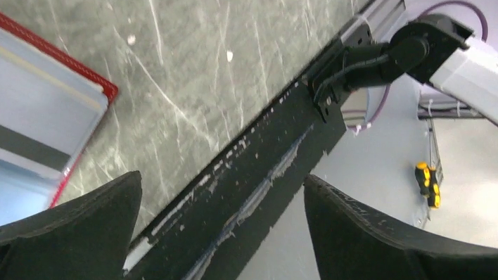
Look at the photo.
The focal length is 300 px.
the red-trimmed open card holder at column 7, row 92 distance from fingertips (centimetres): 14.3
